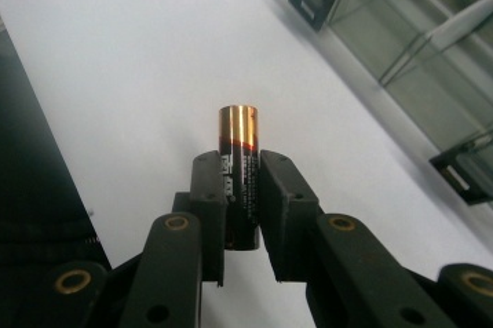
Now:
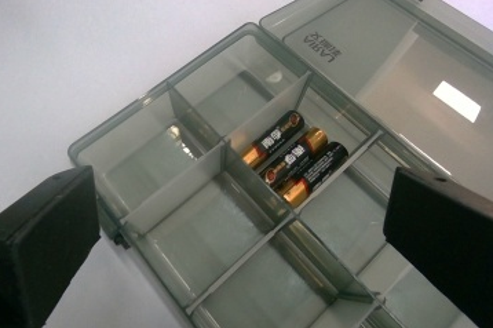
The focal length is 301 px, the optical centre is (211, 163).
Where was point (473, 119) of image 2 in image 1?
out of view
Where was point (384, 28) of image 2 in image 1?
out of view
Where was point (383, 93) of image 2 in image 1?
out of view
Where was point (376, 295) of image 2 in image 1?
out of view
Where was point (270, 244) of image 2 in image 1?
[460, 46]
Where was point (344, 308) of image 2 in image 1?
out of view
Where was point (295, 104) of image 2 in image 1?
out of view
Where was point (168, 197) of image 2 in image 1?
out of view
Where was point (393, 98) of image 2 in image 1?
out of view
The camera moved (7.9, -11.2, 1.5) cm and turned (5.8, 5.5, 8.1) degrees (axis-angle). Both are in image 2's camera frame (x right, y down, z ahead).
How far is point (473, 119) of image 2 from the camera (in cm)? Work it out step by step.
Match in image 1: out of view, so can't triangulate
Depth by eye ≈ 19.7 cm
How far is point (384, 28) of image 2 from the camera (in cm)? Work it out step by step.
Match in image 1: out of view, so can't triangulate
Depth by eye ≈ 22.4 cm
